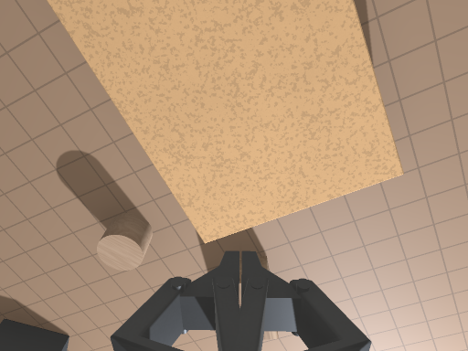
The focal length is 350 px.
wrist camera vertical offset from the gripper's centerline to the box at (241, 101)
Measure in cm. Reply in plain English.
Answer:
You need 3.1 centimeters up.
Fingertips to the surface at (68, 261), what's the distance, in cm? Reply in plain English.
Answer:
Something like 27.9 centimeters.
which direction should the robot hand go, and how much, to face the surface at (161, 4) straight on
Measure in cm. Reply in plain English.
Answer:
4.4 centimeters left and 8.4 centimeters up, then it's aligned.
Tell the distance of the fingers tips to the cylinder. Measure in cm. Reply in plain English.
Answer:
I estimate 18.4 centimeters.
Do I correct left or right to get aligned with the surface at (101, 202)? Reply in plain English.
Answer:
left
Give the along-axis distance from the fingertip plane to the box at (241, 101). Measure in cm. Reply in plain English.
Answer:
10.8 centimeters along the approach axis.
